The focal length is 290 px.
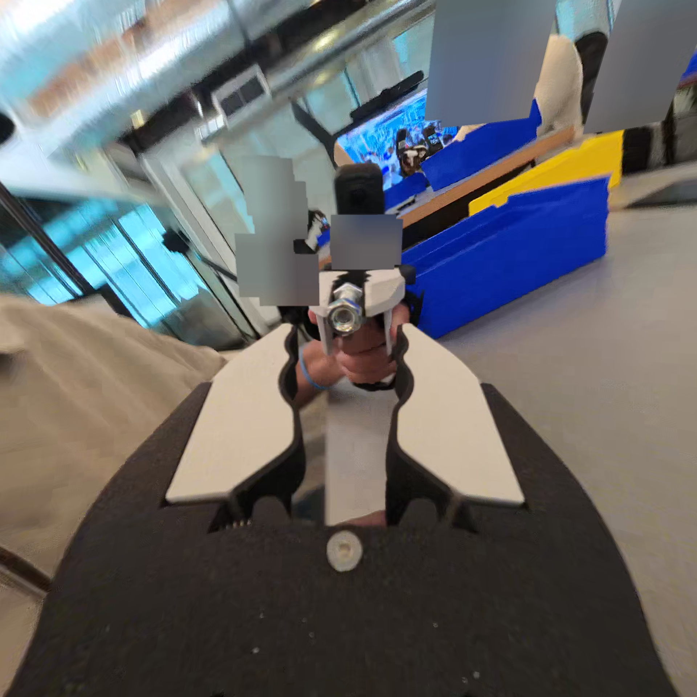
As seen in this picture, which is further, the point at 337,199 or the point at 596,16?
the point at 596,16

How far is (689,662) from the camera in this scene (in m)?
0.114

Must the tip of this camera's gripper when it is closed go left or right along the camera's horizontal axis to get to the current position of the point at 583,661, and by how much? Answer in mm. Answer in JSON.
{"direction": "right", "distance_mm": 31}

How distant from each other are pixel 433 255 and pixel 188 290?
189.90 inches

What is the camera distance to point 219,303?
445.2 cm

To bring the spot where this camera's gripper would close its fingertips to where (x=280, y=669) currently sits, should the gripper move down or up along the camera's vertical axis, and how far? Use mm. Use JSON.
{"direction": "down", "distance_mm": 51}

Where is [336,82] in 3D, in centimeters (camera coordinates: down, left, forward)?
(-382.8, 17.5, 420.4)

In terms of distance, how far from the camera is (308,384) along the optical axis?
0.411 metres

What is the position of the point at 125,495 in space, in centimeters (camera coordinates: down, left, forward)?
(3.1, 4.6, 6.1)

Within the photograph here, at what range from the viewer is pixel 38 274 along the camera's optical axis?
3.378 metres

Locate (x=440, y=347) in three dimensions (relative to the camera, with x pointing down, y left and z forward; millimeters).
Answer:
(0, -34, 108)

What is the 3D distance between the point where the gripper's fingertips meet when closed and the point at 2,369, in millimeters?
310

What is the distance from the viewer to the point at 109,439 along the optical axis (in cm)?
27.5

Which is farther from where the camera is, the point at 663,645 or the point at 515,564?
the point at 663,645

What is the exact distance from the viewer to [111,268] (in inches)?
169.98

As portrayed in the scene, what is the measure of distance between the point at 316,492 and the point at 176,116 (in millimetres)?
5132

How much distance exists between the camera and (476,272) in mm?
392

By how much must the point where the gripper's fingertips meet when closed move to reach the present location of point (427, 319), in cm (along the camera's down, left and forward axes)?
(-3.2, -11.3, 27.3)

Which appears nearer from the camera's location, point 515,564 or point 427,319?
point 515,564

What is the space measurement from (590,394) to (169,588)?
0.962 feet

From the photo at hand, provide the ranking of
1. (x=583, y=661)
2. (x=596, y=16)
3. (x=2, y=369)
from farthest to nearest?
(x=596, y=16)
(x=2, y=369)
(x=583, y=661)

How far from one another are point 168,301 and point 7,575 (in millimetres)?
5095

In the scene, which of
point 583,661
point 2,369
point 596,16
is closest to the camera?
point 583,661

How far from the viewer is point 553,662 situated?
0.038 meters

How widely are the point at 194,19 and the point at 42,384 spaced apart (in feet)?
11.705

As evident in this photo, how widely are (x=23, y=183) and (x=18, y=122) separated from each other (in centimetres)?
67.5

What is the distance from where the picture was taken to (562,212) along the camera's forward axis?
1.218 ft
